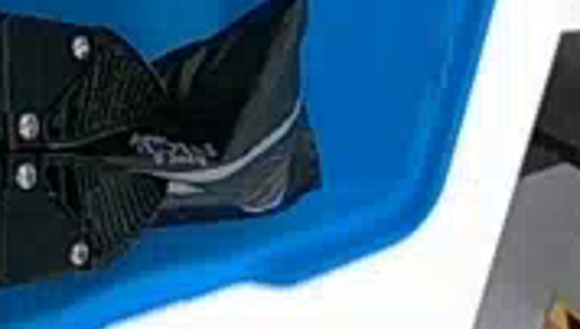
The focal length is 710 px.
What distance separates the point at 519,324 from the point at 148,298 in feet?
8.16

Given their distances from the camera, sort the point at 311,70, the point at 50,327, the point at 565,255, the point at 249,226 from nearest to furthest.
the point at 50,327, the point at 249,226, the point at 311,70, the point at 565,255

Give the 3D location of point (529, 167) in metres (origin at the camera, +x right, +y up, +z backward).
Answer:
(0.710, -0.010, -2.019)

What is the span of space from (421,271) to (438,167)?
0.607 ft

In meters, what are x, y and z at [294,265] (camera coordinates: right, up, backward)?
(0.002, -0.034, -0.242)

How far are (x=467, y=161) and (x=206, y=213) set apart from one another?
0.22m

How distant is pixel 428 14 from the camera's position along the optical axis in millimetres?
243

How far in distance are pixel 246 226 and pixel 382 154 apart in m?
0.06

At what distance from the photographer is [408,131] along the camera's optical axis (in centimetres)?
26.1

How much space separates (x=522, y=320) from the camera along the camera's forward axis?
8.168ft

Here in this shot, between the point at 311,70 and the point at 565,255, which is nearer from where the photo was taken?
the point at 311,70

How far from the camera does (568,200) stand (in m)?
2.28

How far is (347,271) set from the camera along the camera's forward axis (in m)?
0.39

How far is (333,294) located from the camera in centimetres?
39.1

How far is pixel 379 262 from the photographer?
402mm

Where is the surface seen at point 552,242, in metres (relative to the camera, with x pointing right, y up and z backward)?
(0.905, -0.272, -2.344)

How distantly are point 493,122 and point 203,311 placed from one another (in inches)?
7.89

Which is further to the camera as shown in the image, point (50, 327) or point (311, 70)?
point (311, 70)

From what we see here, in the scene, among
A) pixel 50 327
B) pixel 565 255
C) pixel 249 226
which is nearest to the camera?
pixel 50 327

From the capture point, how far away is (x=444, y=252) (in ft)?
1.45

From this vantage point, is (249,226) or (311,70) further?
(311,70)

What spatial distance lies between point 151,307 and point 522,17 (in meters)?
0.27

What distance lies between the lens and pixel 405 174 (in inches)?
10.45
